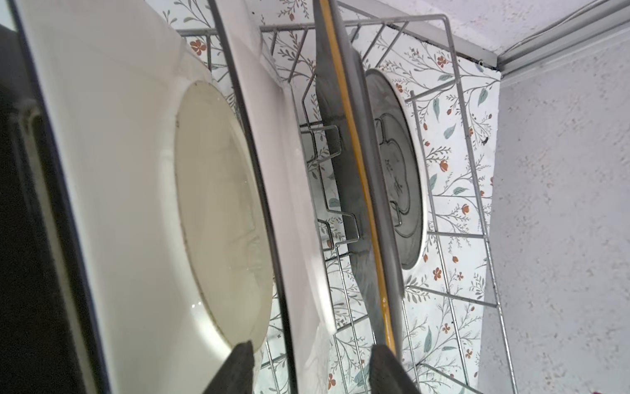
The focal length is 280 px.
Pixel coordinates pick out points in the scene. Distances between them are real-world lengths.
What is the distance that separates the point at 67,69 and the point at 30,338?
85 mm

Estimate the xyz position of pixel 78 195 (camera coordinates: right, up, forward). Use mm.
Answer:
(-67, 0, 78)

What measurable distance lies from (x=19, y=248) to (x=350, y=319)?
33.2cm

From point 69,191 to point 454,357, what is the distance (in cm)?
50.3

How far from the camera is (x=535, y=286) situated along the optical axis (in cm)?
43.5

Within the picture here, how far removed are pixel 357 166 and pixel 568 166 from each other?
46.0 cm

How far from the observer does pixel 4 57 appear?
0.106 meters

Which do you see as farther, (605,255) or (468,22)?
(468,22)

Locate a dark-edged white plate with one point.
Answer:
(287, 176)

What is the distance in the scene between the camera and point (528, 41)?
0.459 meters

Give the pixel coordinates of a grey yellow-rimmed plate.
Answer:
[337,165]

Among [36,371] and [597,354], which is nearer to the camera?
[36,371]

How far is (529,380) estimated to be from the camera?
42.8 centimetres

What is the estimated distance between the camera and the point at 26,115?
0.101m

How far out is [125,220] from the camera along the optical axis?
3.54 inches

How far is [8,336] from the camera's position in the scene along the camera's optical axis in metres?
0.090

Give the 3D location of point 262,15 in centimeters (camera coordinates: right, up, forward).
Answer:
(-6.1, 19.8, 33.0)

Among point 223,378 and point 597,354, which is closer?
point 223,378

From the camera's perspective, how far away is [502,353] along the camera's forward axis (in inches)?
17.93
